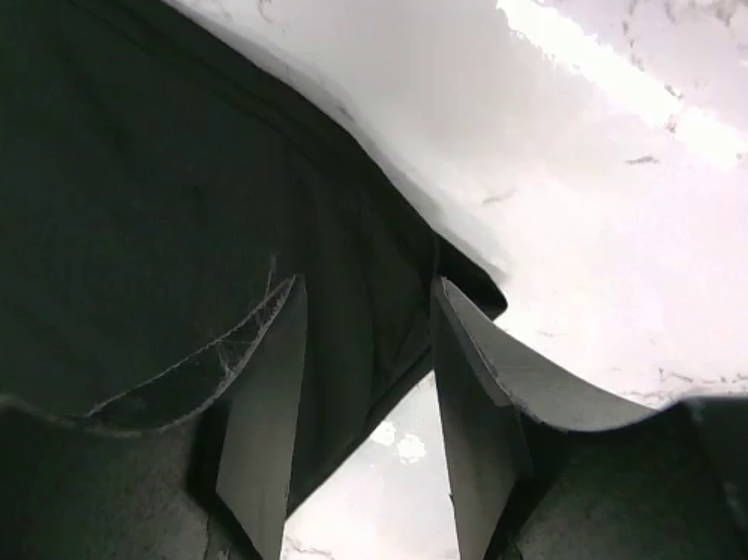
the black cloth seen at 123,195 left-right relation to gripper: left
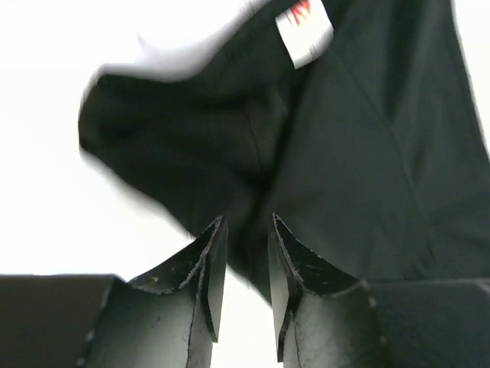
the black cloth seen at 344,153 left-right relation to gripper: right
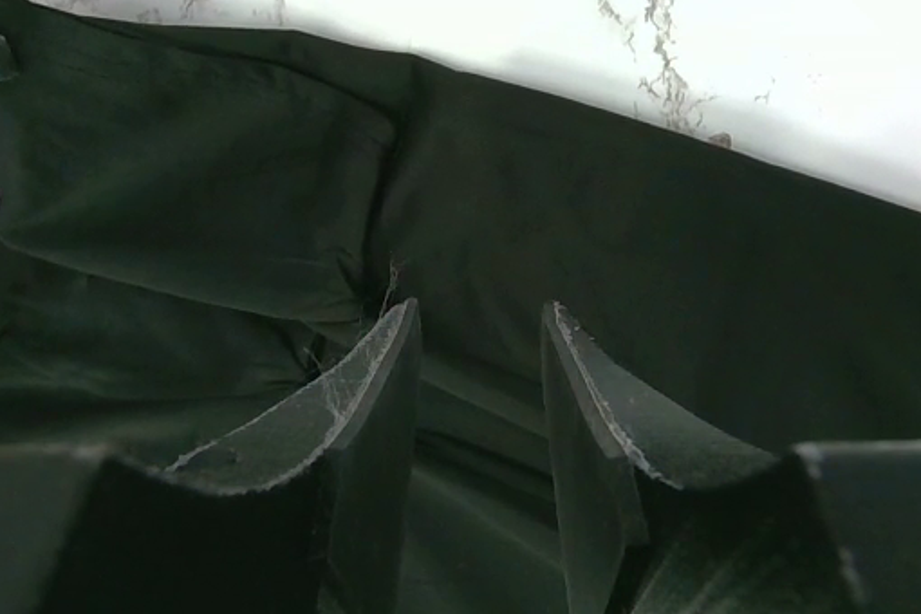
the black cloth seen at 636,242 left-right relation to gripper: right
